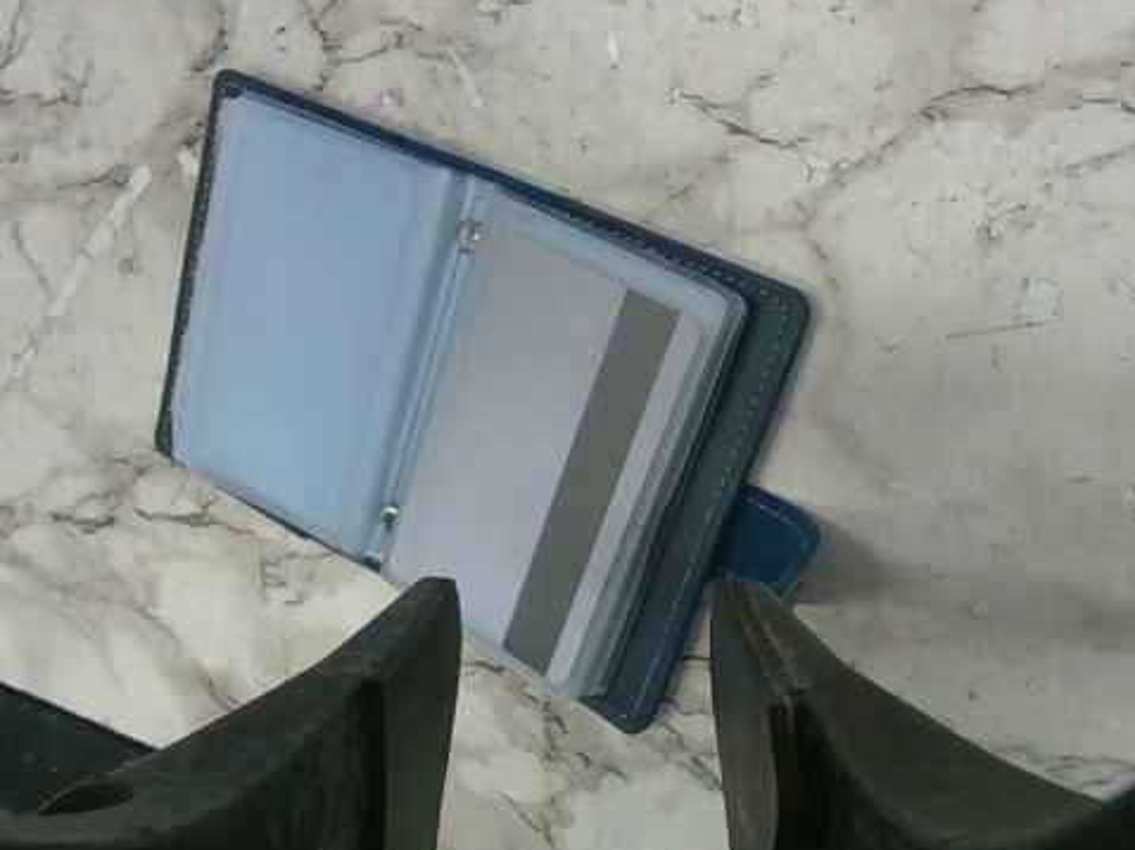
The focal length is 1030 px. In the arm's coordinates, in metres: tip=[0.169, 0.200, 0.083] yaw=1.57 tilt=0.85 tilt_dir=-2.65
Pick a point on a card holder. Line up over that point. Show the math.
Card holder: pixel (476, 373)
Spot straight below the gripper: (757, 519)
Offset right in the picture ≈ -0.061 m
Offset up in the picture ≈ 0.029 m
Picture right, in the arm's axes = (cos(yaw), sin(yaw)) = (cos(1.57), sin(1.57)) = (0.001, 1.000)
Picture up, in the arm's axes = (-sin(yaw), cos(yaw)) = (-1.000, 0.001)
Move = offset right · picture right + offset up · picture up = -0.061 · (0.001, 1.000) + 0.029 · (-1.000, 0.001) = (-0.029, -0.061) m
Target = tip + move = (0.169, 0.200) + (-0.029, -0.061) = (0.140, 0.139) m
Length of the move = √((-0.029)² + (-0.061)²) = 0.068 m
Lined up to begin with (within 0.02 m)? 0.068 ≥ 0.02, so no
